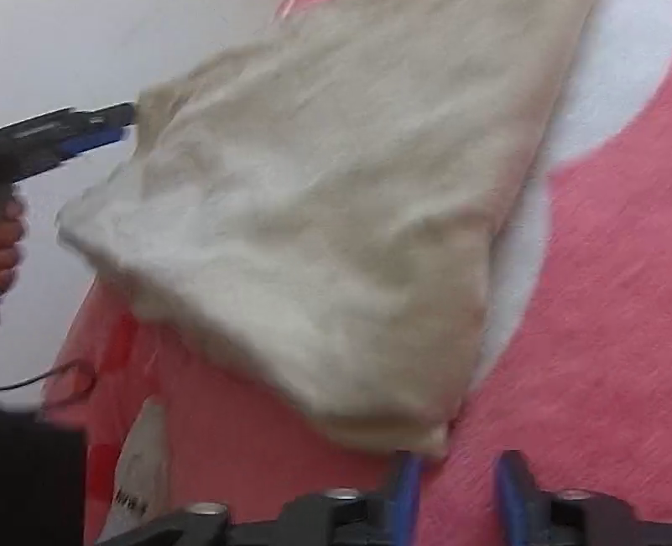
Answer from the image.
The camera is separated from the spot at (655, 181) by 16.7 centimetres.
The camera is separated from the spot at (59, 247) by 119.7 centimetres.
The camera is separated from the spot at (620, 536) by 7.6 centimetres.
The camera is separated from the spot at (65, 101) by 114.2 centimetres.
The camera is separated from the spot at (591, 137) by 19.3 centimetres.
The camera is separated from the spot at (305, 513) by 9.0 centimetres.
